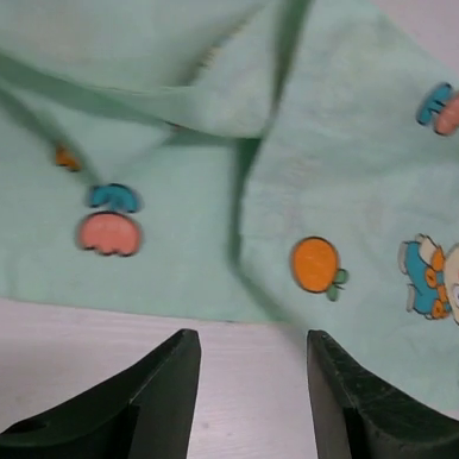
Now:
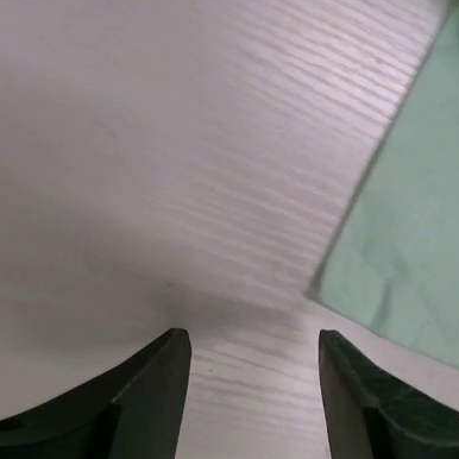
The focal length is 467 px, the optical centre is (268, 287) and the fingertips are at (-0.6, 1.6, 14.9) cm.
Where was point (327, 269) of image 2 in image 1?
out of view
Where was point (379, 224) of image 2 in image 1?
out of view
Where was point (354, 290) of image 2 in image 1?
out of view
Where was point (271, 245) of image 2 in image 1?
out of view
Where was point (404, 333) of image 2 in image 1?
[37, 293]
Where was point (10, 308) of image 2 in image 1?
out of view
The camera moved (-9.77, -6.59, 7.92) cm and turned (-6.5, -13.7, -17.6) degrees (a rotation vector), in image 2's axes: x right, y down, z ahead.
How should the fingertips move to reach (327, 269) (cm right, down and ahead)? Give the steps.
In image 1: out of view, so can't triangulate
Estimated depth: about 15.4 cm
Right of the camera = (x - centre x) * depth / focal length = (327 - 268) * 15.4 / 467 = 1.9 cm
Down from the camera = (y - centre y) * depth / focal length = (269 - 287) * 15.4 / 467 = -0.6 cm
From the fingertips = (right, down, depth) - fingertips = (1.9, -0.6, 15.4) - (-0.6, 1.6, 14.9) = (2.5, -2.2, 0.5) cm
Between the fingers? no
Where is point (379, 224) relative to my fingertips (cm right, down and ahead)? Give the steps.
In image 1: out of view, so can't triangulate
Estimated depth: about 15.2 cm
Right of the camera = (x - centre x) * depth / focal length = (379 - 268) * 15.2 / 467 = 3.6 cm
Down from the camera = (y - centre y) * depth / focal length = (224 - 287) * 15.2 / 467 = -2.1 cm
From the fingertips = (right, down, depth) - fingertips = (3.6, -2.1, 15.2) - (-0.6, 1.6, 14.9) = (4.2, -3.7, 0.3) cm
Between the fingers? no
